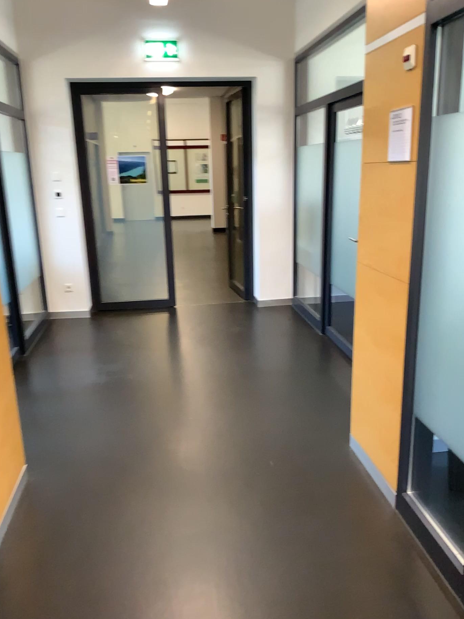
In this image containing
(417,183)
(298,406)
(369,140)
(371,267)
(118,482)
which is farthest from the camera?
(298,406)

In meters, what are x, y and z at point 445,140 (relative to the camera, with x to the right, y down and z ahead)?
(0.82, -0.65, 2.06)

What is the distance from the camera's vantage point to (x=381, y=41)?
2143mm

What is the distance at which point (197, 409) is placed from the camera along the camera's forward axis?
3.62 meters

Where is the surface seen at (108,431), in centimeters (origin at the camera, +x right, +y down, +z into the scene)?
(-76, 75, 333)

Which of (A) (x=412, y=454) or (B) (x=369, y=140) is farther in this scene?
(A) (x=412, y=454)

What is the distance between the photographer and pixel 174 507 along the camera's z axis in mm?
2580

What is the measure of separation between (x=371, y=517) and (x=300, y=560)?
17.3 inches

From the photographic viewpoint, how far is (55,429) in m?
3.38

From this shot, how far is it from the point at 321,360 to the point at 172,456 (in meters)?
1.76

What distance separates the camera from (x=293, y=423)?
3.38 metres

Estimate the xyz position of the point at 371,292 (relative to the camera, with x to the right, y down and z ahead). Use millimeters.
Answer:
(646, -79, 2486)

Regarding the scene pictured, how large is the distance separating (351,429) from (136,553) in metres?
1.20

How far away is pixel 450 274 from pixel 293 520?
1296 mm

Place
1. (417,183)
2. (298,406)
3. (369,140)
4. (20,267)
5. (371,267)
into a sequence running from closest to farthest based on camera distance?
(417,183) < (369,140) < (371,267) < (298,406) < (20,267)

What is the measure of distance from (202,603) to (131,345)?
9.93 ft

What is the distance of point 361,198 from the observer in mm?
2382

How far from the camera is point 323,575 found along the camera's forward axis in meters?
2.13

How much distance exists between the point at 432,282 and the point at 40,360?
3425 millimetres

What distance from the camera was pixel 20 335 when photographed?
116 inches

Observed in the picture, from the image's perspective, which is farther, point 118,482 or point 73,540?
point 118,482

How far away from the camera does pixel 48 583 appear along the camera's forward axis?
2.13 m
